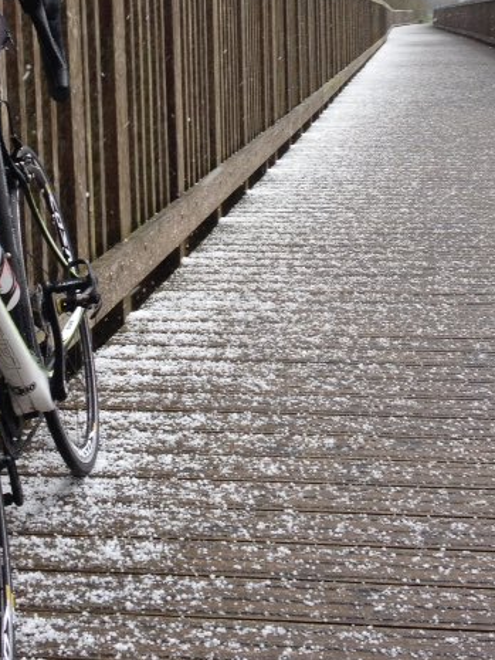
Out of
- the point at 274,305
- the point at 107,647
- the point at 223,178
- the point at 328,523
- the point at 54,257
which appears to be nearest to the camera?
the point at 107,647

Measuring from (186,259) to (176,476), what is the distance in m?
2.50

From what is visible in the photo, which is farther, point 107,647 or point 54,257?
point 54,257

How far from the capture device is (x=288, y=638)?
7.14 ft

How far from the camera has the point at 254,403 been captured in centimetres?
338

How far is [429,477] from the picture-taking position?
9.46ft

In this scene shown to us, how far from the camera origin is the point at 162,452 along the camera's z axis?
3039 mm

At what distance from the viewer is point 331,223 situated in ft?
20.1

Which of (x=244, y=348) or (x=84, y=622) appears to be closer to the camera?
(x=84, y=622)

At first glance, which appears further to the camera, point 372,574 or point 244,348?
point 244,348

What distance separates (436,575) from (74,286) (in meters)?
1.01

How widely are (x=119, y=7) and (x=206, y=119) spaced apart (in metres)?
1.77

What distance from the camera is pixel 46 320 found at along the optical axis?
2718mm

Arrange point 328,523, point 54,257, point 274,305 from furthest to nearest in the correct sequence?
1. point 274,305
2. point 54,257
3. point 328,523

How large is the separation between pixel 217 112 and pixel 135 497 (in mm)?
3445

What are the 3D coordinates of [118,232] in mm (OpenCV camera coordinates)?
(-423, -320, 4054)

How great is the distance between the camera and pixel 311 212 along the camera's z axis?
6.45 metres

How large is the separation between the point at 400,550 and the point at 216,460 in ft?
2.00

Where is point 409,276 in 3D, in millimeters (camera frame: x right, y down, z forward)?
(635, -215, 4922)

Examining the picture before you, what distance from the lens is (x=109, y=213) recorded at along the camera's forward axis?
4022 mm

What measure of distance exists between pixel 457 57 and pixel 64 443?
21.8 m

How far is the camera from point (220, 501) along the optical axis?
274 centimetres

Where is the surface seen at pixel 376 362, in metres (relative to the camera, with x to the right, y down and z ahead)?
(0.38, 0.09, 3.76)
